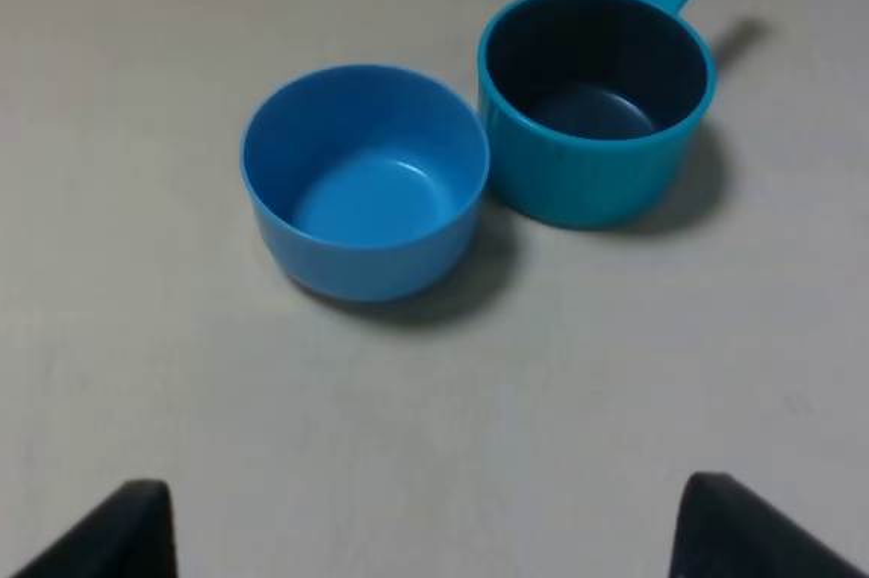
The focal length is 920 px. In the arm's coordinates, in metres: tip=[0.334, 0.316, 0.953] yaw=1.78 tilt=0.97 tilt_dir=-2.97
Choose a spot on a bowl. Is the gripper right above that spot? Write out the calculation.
Bowl: at (365, 180)
Going straight down, the gripper lands: below the image
Error right in the image ≈ -0.003 m
Error up in the image ≈ 0.269 m
Image right, in the arm's axes = (cos(yaw), sin(yaw)) = (cos(1.78), sin(1.78)) = (-0.208, 0.978)
Image up, in the arm's axes = (-sin(yaw), cos(yaw)) = (-0.978, -0.208)
Move = error right × image right + error up × image up = -0.003 × (-0.208, 0.978) + 0.269 × (-0.978, -0.208) = (-0.262, -0.059) m
Goal = tip + move = (0.334, 0.316) + (-0.262, -0.059) = (0.072, 0.257) m
Distance to move = √((-0.262)² + (-0.059)²) = 0.269 m
Lined up (within 0.02 m)? 0.269 ≥ 0.02, so no
